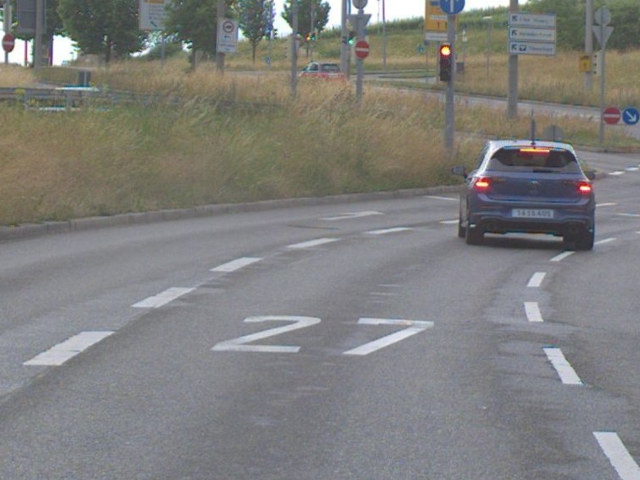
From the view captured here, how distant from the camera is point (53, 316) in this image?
75.6 feet

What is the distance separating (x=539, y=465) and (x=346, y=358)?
20.4 ft

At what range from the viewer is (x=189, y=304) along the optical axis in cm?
2471

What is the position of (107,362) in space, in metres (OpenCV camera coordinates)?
(-1.38, 0.79, 18.67)

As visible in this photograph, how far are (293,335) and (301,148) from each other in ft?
105

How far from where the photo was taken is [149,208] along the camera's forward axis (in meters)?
42.4

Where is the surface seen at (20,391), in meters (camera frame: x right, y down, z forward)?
(-1.74, 0.87, 16.75)

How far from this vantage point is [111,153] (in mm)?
43060

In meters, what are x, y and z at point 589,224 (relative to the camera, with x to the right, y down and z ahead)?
(3.61, -0.21, 38.49)

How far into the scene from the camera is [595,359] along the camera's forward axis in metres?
20.2

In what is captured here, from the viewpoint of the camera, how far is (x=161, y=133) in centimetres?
4821

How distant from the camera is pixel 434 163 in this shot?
61.1m

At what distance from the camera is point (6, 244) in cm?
3365

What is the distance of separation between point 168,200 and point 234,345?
23.5m

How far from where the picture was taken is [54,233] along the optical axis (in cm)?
3601
